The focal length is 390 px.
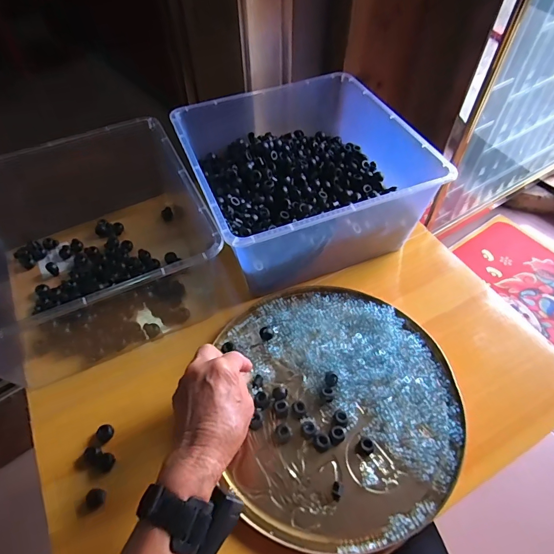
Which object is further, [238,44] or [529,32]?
[529,32]

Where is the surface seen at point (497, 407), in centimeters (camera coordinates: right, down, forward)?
(26.3, 15.6, 46.1)

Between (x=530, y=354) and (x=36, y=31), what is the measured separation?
2.256 meters

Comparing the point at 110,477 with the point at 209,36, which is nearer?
the point at 110,477

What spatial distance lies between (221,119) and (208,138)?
3.8 centimetres

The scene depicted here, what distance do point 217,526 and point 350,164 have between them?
1.689 ft

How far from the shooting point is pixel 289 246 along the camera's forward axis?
485 millimetres

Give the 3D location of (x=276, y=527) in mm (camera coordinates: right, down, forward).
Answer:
(0, 243, 374)

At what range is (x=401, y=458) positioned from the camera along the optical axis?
40.9cm

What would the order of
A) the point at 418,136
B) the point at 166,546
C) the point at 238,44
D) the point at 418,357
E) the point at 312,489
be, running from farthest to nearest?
the point at 238,44 > the point at 418,136 > the point at 418,357 > the point at 312,489 > the point at 166,546

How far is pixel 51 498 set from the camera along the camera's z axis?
392mm

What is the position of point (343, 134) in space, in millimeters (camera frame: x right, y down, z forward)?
(115, -246, 670)

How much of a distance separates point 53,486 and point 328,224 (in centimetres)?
41.6

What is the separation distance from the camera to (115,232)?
61.1cm

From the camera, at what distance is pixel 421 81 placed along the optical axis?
2.435 feet

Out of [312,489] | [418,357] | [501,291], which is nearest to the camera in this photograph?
[312,489]

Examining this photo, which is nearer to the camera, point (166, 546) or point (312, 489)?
point (166, 546)

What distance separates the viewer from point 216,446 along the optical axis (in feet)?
1.045

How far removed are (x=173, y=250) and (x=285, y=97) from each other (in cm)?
33.4

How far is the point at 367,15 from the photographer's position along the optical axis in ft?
1.956

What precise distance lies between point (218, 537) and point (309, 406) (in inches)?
6.23

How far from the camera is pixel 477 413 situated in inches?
18.10

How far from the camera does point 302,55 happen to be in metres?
0.688
